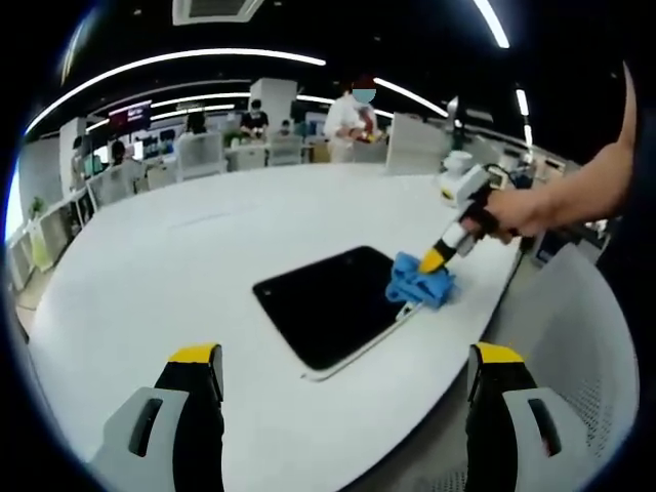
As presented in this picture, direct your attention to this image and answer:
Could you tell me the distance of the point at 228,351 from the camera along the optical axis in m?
0.192

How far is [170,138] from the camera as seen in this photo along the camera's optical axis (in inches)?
155.75

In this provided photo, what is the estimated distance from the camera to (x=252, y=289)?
275 millimetres

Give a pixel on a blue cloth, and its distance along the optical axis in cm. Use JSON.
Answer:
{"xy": [418, 286], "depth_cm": 29.2}

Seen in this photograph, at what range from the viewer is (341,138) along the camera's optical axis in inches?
59.86

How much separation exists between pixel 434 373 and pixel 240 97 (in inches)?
277.27

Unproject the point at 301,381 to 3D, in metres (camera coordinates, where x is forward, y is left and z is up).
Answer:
(0.178, 0.038, -0.125)

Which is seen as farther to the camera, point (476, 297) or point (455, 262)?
point (455, 262)

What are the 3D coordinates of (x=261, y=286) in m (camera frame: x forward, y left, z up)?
(0.284, 0.109, -0.050)

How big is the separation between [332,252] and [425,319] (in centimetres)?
19.8

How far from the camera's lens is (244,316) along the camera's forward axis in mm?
240

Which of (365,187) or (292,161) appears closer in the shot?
(365,187)

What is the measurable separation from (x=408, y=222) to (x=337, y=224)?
19.2cm

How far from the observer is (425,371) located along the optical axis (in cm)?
19.4

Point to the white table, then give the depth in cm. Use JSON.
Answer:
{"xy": [174, 256], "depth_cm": 32.2}

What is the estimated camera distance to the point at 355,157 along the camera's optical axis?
1571 millimetres

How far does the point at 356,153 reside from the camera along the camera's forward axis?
1561 millimetres

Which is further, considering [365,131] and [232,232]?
[365,131]

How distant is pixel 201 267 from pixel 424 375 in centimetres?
35.9

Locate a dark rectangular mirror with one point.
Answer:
(328, 300)
